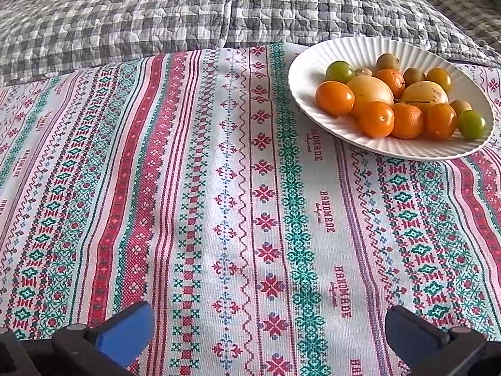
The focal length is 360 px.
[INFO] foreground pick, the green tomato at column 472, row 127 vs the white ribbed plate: The green tomato.
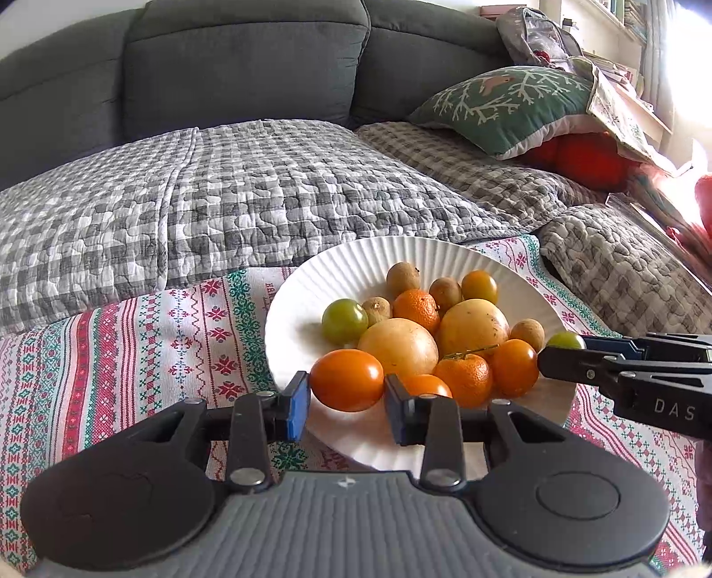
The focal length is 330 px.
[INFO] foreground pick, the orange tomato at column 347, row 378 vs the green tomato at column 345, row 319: The orange tomato.
